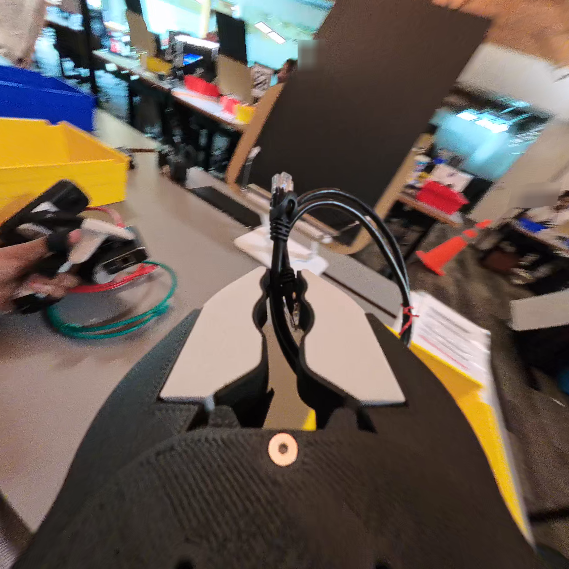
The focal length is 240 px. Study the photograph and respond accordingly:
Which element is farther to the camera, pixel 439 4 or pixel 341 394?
pixel 439 4

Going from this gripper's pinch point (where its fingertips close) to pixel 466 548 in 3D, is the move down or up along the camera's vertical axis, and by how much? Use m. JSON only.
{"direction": "down", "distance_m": 0.050}

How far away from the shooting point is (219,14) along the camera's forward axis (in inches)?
59.76

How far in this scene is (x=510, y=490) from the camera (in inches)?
9.65

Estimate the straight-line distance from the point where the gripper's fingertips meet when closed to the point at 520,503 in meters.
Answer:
0.56

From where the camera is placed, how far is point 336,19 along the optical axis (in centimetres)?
46.2

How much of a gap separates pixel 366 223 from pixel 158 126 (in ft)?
10.59

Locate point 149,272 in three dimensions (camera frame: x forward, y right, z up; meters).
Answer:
(0.432, -0.244, 0.022)

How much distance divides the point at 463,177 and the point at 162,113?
2.69 meters

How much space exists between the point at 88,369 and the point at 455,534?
1.239ft

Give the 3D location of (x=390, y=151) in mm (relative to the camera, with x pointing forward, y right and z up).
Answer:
(433, 191, 240)

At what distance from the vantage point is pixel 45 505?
0.21 meters

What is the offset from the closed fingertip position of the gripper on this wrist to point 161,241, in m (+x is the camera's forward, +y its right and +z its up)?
(0.376, -0.267, 0.087)

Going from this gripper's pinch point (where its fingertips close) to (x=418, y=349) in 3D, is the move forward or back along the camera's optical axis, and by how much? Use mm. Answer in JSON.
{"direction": "forward", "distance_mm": 226}

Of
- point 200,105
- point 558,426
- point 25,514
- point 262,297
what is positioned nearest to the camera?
point 262,297

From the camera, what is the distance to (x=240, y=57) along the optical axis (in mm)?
1663

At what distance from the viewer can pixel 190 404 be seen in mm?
63

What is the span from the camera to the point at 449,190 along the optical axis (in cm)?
174.1

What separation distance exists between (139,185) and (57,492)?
674 millimetres

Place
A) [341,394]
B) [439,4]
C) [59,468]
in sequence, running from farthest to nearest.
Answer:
[439,4]
[59,468]
[341,394]

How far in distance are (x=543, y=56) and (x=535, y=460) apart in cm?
698.0

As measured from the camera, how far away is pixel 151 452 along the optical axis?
0.05m

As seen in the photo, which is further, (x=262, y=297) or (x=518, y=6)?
(x=518, y=6)

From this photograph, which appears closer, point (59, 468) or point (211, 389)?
point (211, 389)

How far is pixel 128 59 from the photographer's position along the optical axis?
8.284 ft

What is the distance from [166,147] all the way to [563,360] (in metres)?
2.95

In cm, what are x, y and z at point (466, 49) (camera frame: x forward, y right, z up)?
(41.6, 31.7, 41.0)
